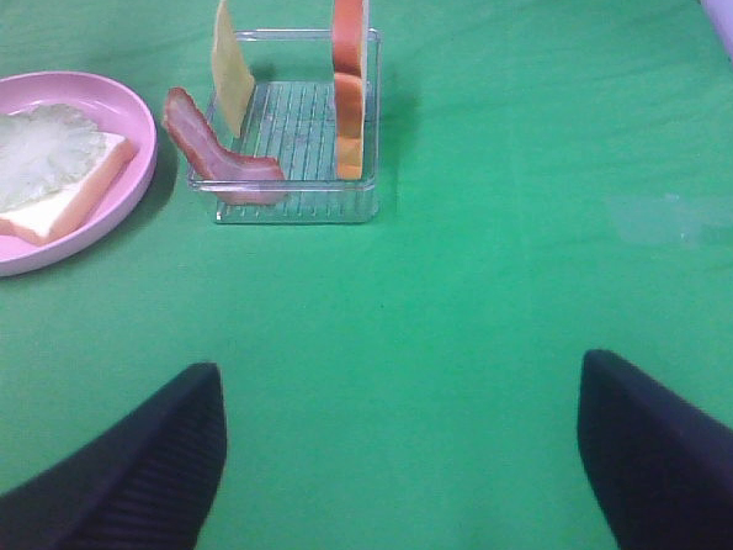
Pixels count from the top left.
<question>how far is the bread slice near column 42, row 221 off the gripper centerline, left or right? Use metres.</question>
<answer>left by 0.240</answer>
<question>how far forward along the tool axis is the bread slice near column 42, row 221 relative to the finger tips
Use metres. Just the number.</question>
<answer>0.315</answer>
